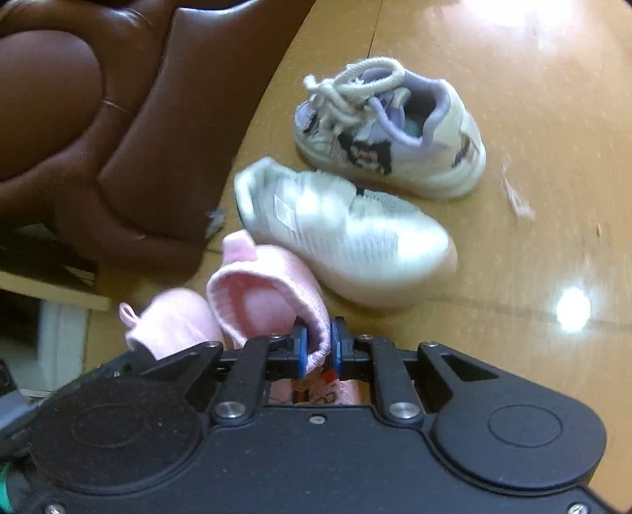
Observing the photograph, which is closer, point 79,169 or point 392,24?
point 79,169

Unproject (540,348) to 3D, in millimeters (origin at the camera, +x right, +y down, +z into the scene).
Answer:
(151, 62, 152)

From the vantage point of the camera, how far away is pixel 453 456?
4.2cm

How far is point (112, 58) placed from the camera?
0.159 metres

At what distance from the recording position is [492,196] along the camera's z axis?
0.193m

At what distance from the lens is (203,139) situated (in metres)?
0.268

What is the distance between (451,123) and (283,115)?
0.231 m

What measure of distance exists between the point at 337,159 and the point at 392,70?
8.5 cm

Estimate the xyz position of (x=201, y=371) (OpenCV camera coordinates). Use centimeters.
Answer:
(-3.1, 3.1, 7.1)

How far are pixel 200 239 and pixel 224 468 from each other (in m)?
0.283

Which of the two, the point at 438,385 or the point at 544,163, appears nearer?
the point at 438,385

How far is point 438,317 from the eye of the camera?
0.193 metres

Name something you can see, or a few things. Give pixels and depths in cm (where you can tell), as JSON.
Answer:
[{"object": "brown leather sofa", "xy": [99, 131], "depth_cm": 17.5}, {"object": "white mesh sneaker", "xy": [344, 229]}, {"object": "white-and-lilac laced sneaker", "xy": [395, 131], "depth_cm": 16.8}]

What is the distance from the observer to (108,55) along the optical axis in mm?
155

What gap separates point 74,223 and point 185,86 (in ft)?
0.547

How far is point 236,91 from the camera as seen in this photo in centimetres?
28.6

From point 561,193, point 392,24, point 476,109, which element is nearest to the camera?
point 561,193

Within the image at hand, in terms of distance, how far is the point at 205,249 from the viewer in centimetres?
31.0
